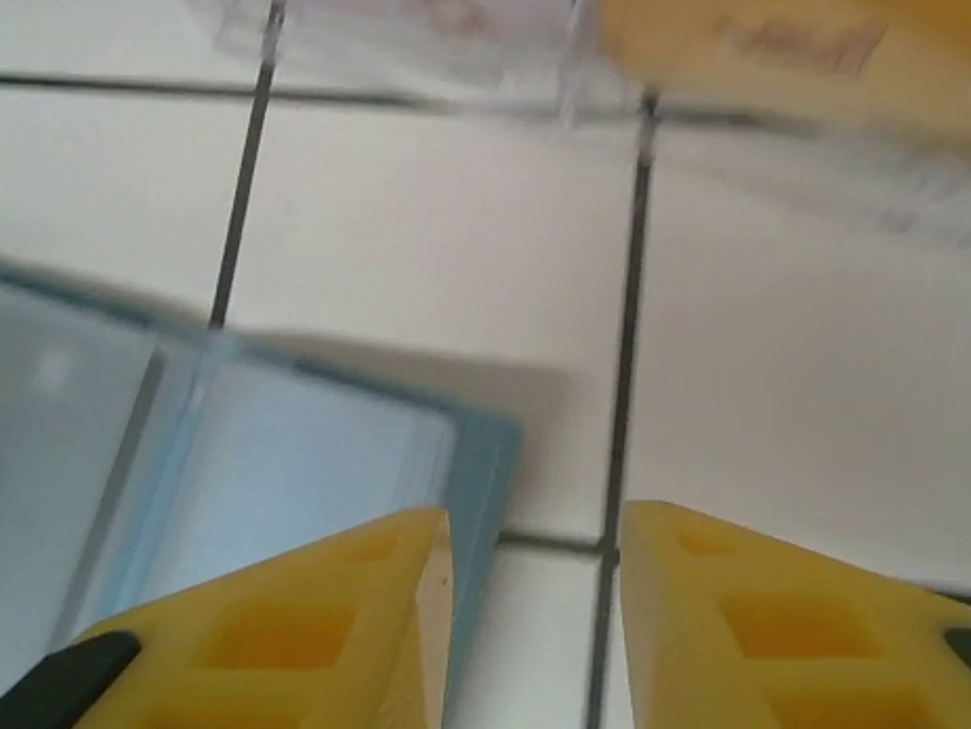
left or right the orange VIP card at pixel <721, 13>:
right
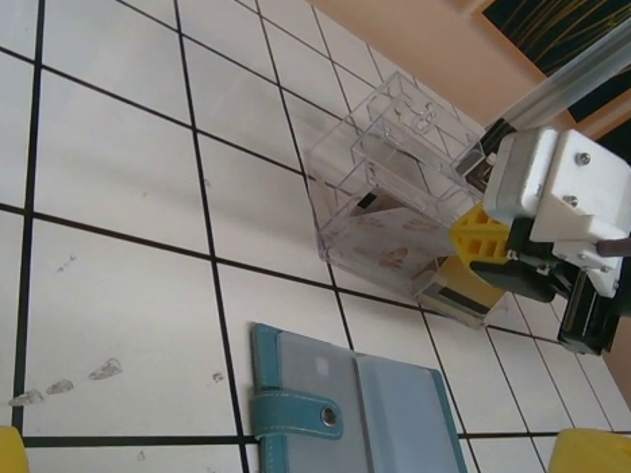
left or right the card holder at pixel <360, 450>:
right
